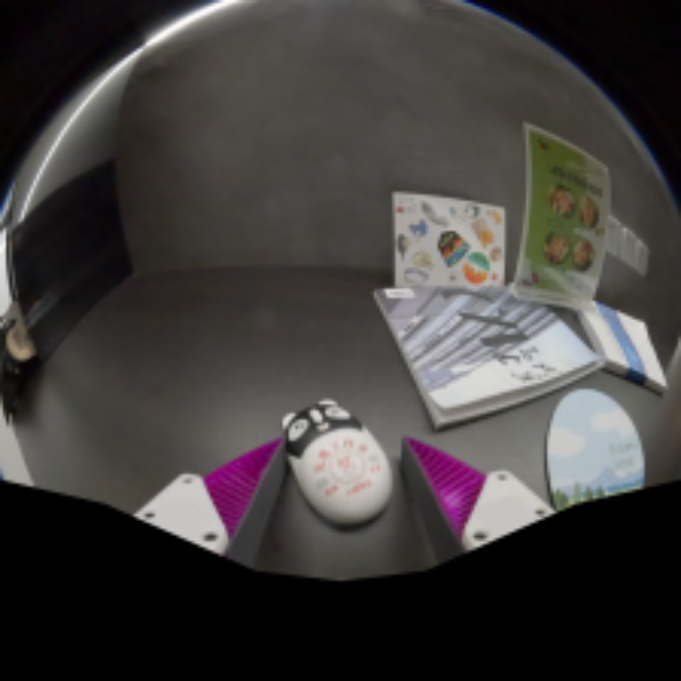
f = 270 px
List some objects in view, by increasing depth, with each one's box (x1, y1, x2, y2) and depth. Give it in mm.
1. gray magazine: [374, 286, 602, 429], 270 mm
2. white sticker sheet: [392, 192, 505, 289], 384 mm

